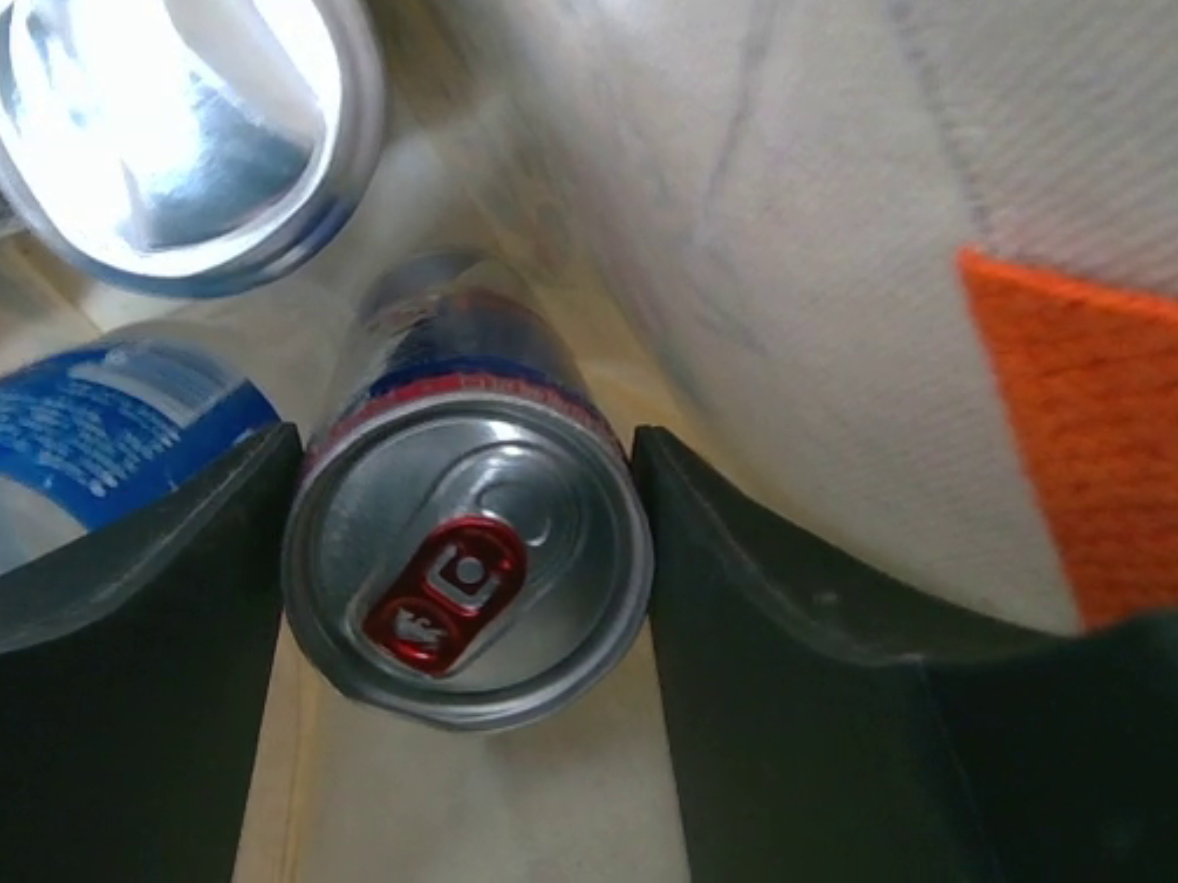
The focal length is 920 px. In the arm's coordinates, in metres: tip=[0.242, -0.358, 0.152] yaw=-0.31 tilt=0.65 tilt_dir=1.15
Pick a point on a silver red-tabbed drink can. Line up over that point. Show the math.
Silver red-tabbed drink can: pixel (469, 560)
Where the gripper would land: (465, 447)
Offset right in the image ≈ -0.001 m
Offset up in the image ≈ -0.003 m
Image right, in the arm's axes = (cos(yaw), sin(yaw)) = (cos(-0.31), sin(-0.31)) = (0.952, -0.305)
Image up, in the arm's axes = (-sin(yaw), cos(yaw)) = (0.305, 0.952)
Move = offset right · image right + offset up · image up = -0.001 · (0.952, -0.305) + (-0.003) · (0.305, 0.952) = (-0.002, -0.003) m
Target = tip + move = (0.242, -0.358) + (-0.002, -0.003) = (0.240, -0.361) m
Distance to move = √((-0.002)² + (-0.003)²) = 0.004 m
Lined up before the move (within 0.02 m)? 0.004 < 0.02, so yes
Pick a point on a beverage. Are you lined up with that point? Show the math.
Beverage: pixel (167, 45)
Where the gripper would land: (465, 447)
Offset right in the image ≈ -0.038 m
Offset up in the image ≈ 0.061 m
Image right, in the arm's axes = (cos(yaw), sin(yaw)) = (cos(-0.31), sin(-0.31)) = (0.952, -0.305)
Image up, in the arm's axes = (-sin(yaw), cos(yaw)) = (0.305, 0.952)
Move = offset right · image right + offset up · image up = -0.038 · (0.952, -0.305) + 0.061 · (0.305, 0.952) = (-0.018, 0.070) m
Target = tip + move = (0.242, -0.358) + (-0.018, 0.070) = (0.224, -0.288) m
Distance to move = √((-0.018)² + 0.070²) = 0.072 m
Lined up (within 0.02 m)? 0.072 ≥ 0.02, so no
